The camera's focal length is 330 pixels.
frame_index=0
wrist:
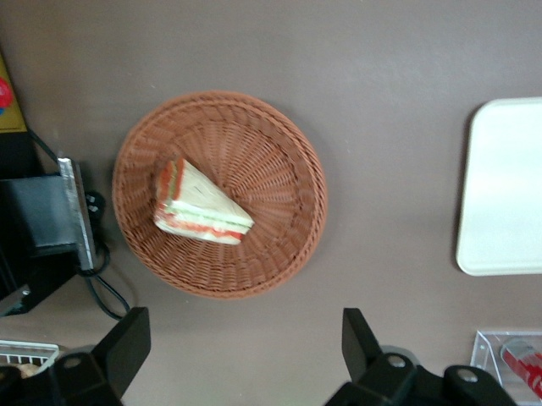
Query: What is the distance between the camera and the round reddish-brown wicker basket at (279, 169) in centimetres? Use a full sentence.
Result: The distance from the camera to the round reddish-brown wicker basket at (279, 169) is 47 cm.
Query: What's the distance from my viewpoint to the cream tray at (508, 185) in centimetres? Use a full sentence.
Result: Relative to the camera, the cream tray at (508, 185) sits at a depth of 48 cm.
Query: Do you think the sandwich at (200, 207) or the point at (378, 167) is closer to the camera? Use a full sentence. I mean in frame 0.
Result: Between the point at (378, 167) and the sandwich at (200, 207), the nearer to the camera turns out to be the sandwich at (200, 207).
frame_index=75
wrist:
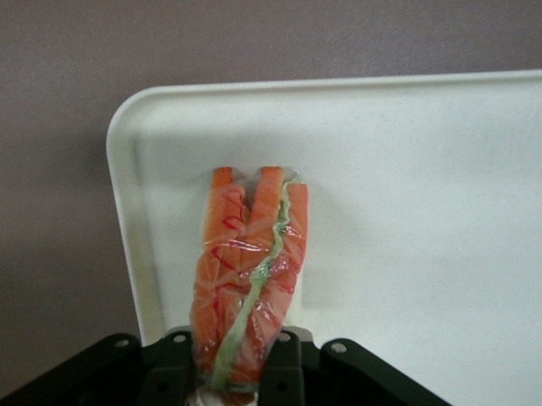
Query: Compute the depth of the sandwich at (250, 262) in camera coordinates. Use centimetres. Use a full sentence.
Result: Relative to the camera, the sandwich at (250, 262) sits at a depth of 13 cm.
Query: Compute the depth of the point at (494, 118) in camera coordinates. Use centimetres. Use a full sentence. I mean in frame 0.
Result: The camera's distance to the point at (494, 118) comes out to 46 cm.
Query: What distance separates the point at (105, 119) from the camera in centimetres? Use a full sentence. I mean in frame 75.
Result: The point at (105, 119) lies at roughly 18 cm from the camera.
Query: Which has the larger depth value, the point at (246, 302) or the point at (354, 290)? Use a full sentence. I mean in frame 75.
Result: Looking at the point at (246, 302) and the point at (354, 290), the one further back is the point at (354, 290).
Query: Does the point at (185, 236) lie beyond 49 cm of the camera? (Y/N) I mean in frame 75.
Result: N
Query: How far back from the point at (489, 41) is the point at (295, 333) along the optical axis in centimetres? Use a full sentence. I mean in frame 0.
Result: Depth-wise, the point at (295, 333) exceeds the point at (489, 41) by 13 cm.
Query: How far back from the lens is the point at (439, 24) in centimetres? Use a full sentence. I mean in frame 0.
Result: From the lens, the point at (439, 24) is about 43 cm away.
